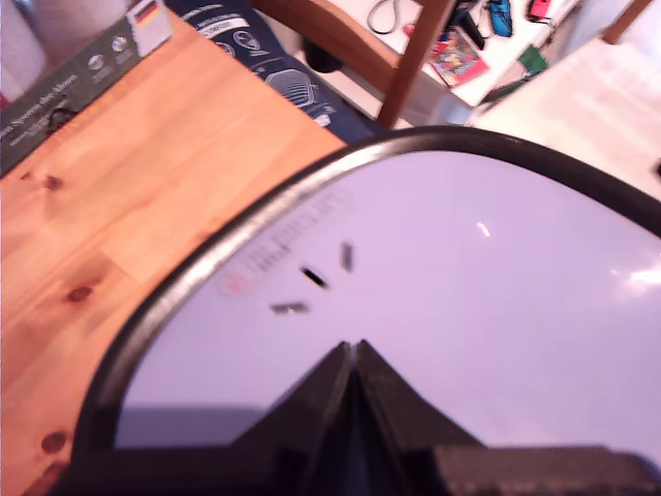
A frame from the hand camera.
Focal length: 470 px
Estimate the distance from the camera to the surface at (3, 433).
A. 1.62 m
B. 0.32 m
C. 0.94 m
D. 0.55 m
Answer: B
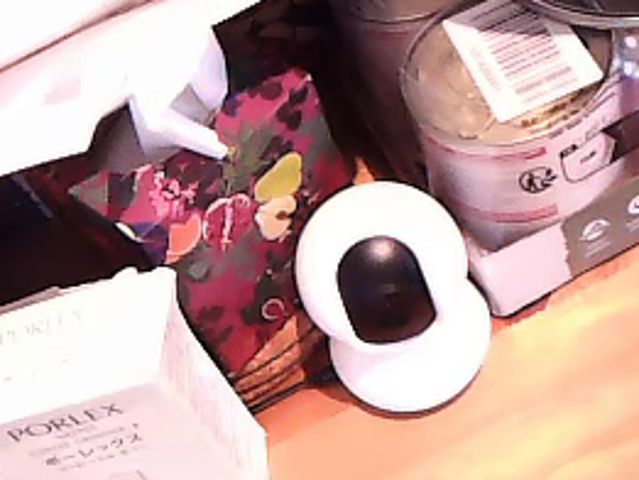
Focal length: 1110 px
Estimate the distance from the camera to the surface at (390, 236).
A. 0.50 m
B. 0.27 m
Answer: A
